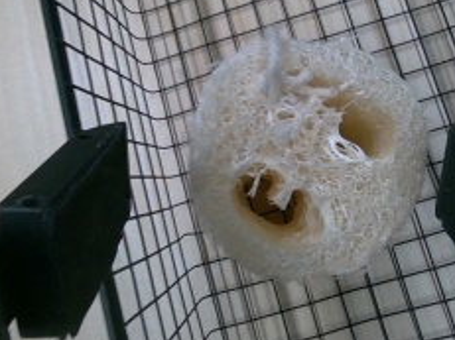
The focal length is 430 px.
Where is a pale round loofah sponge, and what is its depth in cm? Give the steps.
Position in the image: (308, 126)
Edges: (307, 44), (307, 276)
Span in pixels = 276 - 44 = 232 px
Physical span ≈ 5.6 cm
Depth = focal length * physical span / span in pixels = 430 * 5.6 / 232 = 10.4 cm
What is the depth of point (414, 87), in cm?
18.2
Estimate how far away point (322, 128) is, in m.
0.104
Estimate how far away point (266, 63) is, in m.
0.099
